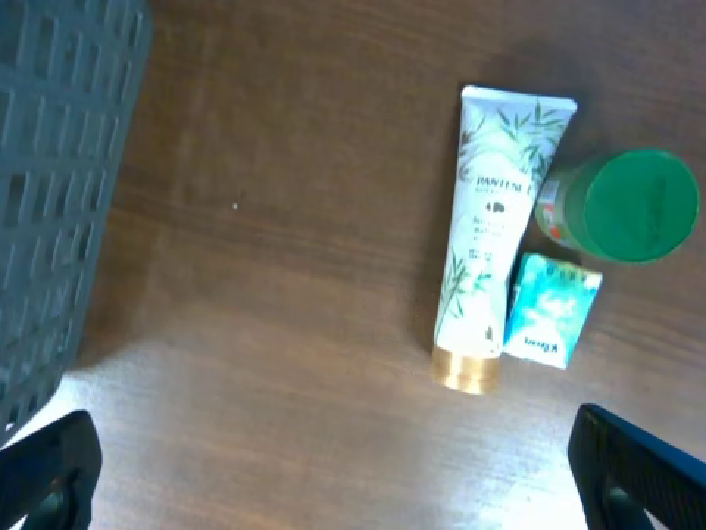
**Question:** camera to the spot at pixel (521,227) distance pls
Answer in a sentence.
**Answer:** The spot at pixel (521,227) sits 33.1 centimetres from the camera.

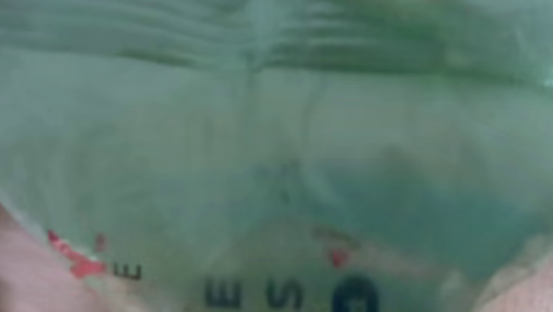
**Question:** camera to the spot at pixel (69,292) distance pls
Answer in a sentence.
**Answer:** The spot at pixel (69,292) sits 17.4 centimetres from the camera.

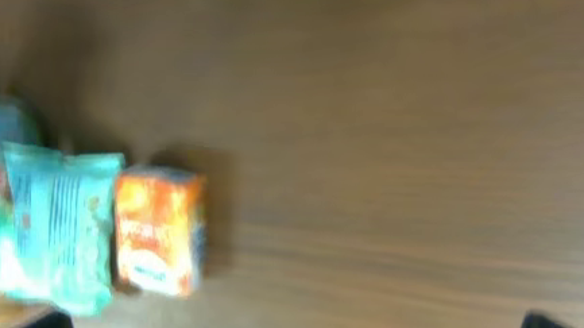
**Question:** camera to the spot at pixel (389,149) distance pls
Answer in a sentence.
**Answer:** The spot at pixel (389,149) sits 22.1 centimetres from the camera.

